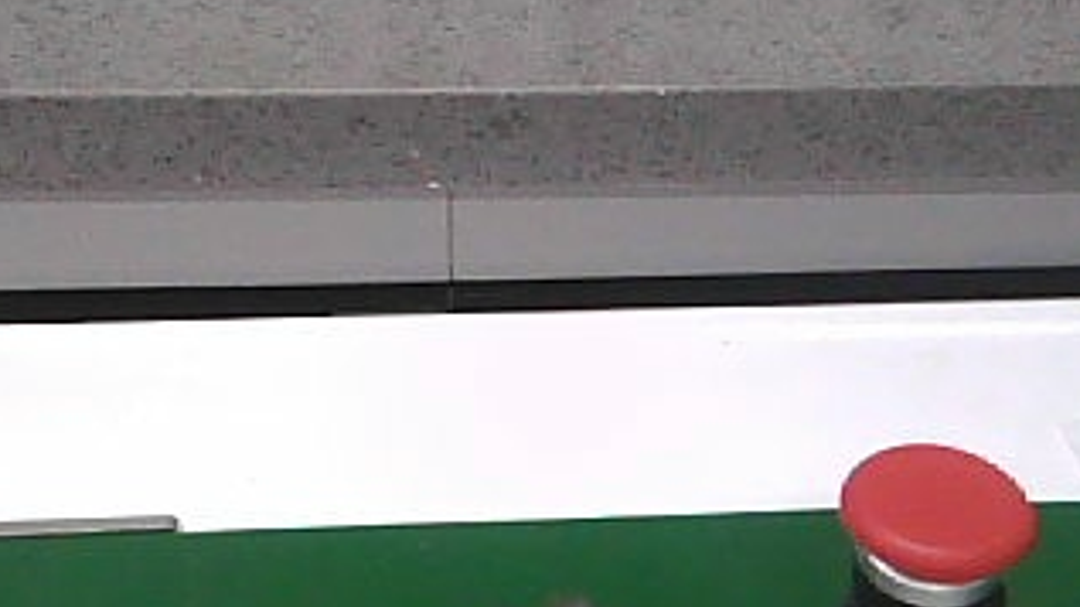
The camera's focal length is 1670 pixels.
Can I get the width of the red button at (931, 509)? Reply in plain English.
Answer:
I'd estimate 3.8 centimetres.
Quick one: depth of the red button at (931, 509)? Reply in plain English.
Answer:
About 34.0 centimetres.
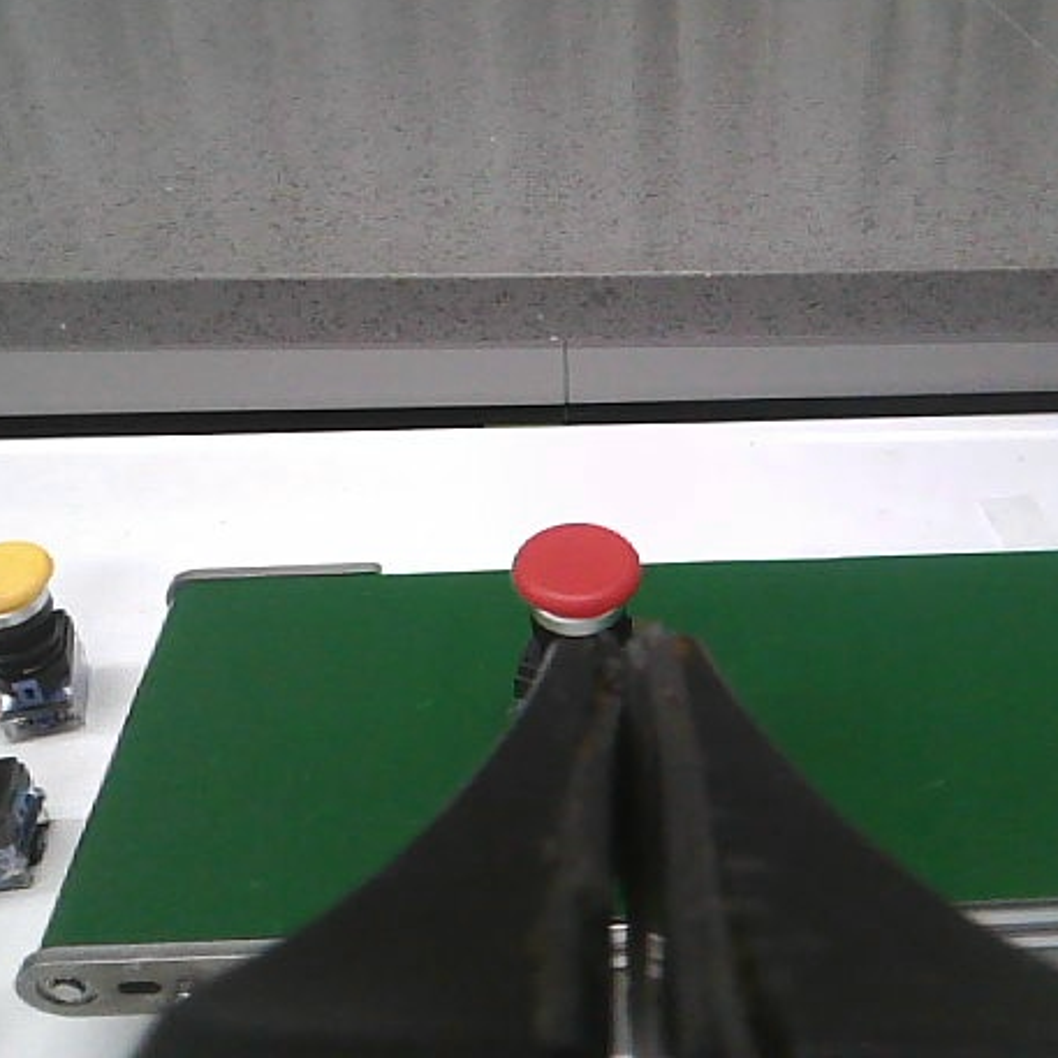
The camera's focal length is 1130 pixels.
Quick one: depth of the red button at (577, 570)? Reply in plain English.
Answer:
About 30.7 centimetres.
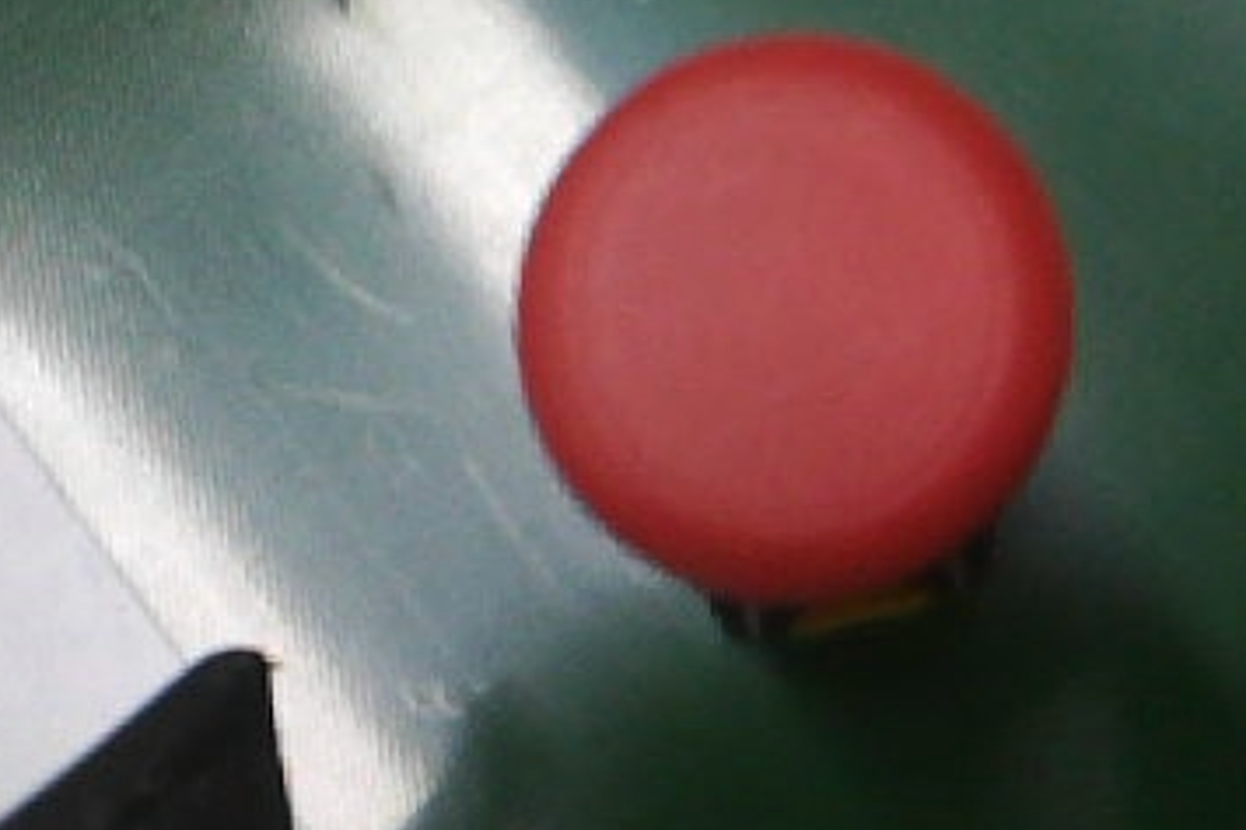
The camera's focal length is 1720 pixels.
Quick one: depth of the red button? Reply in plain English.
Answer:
About 10.2 centimetres.
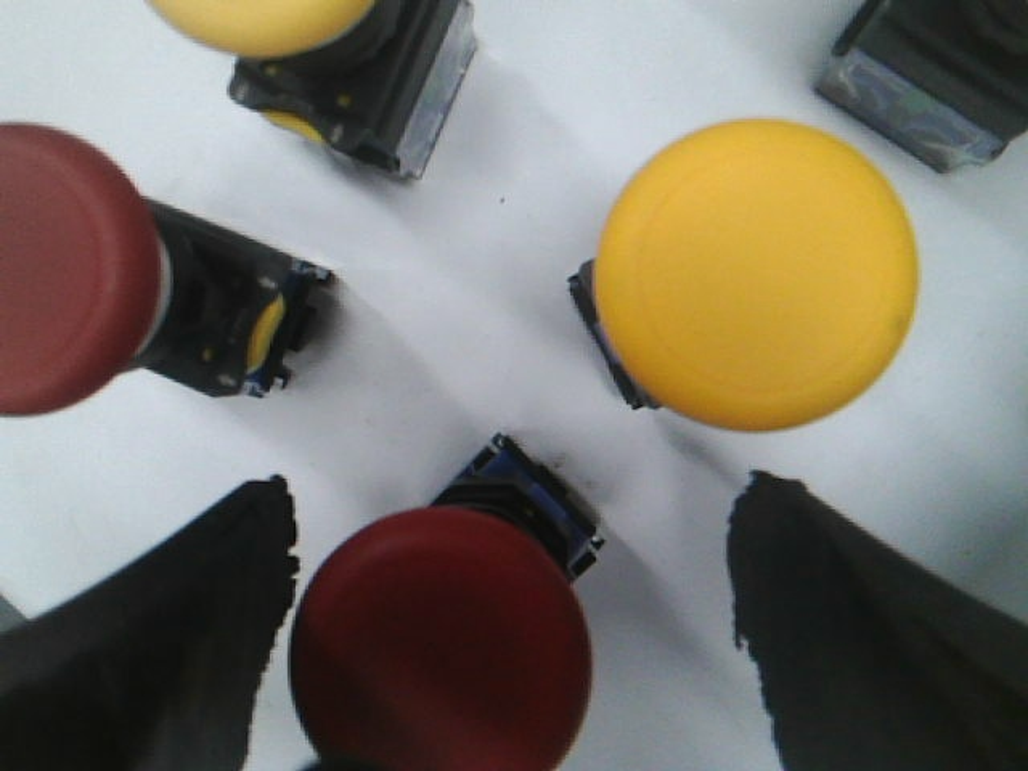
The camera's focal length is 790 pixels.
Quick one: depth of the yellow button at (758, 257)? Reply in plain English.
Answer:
About 9.4 centimetres.
